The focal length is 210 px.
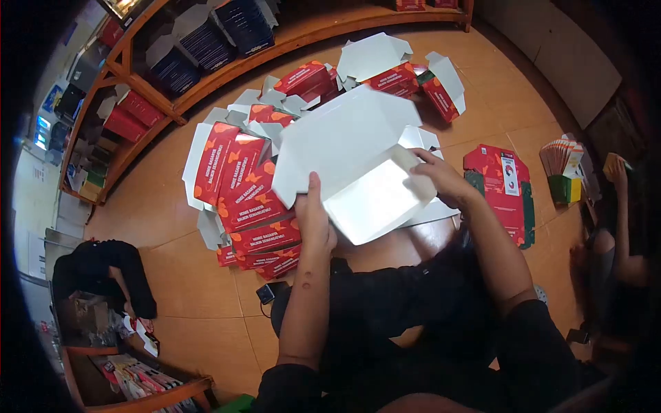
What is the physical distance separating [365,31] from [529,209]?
1127 millimetres

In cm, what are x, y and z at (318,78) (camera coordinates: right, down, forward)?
(-6.4, -43.1, 60.6)

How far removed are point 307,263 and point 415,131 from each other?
1.981ft

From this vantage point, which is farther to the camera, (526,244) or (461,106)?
(461,106)

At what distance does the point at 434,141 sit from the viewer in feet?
2.165

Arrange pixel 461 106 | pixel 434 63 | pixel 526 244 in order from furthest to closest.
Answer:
pixel 461 106 → pixel 434 63 → pixel 526 244

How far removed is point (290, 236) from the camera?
0.446 metres

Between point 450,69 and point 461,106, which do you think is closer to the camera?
point 450,69

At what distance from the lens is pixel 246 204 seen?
1.334 ft

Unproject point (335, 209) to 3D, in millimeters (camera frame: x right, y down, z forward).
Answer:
(-3, 1, 415)

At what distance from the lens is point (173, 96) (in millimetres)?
920

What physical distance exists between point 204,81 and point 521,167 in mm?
1678

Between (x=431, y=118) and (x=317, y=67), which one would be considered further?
(x=431, y=118)

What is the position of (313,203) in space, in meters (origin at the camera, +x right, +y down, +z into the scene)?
(-0.037, -0.008, 0.333)

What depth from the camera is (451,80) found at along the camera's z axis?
0.602m

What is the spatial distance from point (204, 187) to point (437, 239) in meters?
0.630

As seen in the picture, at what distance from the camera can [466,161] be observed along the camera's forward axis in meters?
0.633

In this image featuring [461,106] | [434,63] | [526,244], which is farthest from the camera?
[461,106]

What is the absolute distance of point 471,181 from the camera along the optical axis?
1.970ft

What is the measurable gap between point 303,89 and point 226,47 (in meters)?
0.802

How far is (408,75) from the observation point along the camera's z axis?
0.522m

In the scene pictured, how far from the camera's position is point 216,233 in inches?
25.64

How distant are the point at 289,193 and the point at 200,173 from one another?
211 millimetres
